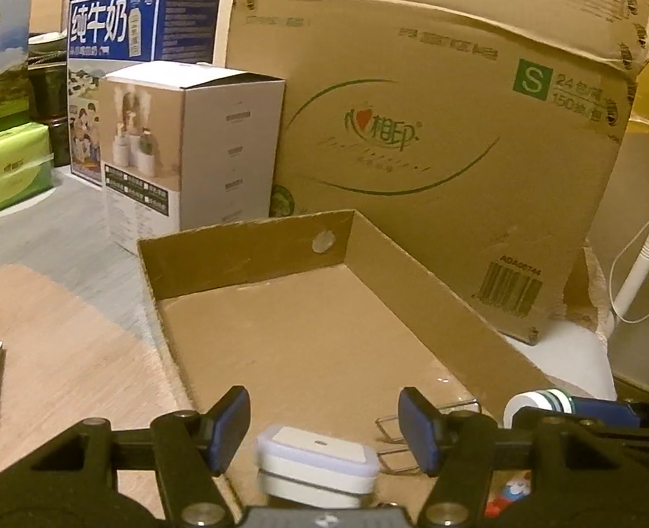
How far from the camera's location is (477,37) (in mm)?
287

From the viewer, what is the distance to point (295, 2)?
34.8 centimetres

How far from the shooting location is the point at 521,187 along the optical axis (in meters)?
0.322

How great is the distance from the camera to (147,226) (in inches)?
14.61

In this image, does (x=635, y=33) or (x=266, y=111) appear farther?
(x=266, y=111)

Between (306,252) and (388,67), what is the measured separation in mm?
191

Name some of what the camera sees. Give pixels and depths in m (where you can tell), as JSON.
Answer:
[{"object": "cardboard tray", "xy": [248, 258], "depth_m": 0.370}, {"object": "bent wire rack", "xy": [398, 450]}, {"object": "white square container", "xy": [316, 465], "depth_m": 0.182}, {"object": "large cardboard carton", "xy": [449, 124], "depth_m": 0.331}, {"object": "white product box", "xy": [195, 146], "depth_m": 0.323}]

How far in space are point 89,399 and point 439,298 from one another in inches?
10.99

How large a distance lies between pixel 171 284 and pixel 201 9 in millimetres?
316

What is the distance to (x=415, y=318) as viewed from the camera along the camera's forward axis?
35.7 centimetres

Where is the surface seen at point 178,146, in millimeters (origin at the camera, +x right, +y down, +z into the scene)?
(-115, -94, 308)

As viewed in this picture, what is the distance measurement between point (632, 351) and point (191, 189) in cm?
107.7

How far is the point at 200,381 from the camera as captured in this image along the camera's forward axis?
0.923 feet

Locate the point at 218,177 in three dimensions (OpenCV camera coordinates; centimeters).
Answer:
(-9.5, -7.9, 36.1)

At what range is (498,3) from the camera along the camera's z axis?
26.8 cm

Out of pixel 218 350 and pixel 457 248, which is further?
pixel 457 248

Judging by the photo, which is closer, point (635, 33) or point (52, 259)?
point (635, 33)

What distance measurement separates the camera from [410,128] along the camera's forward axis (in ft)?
1.146
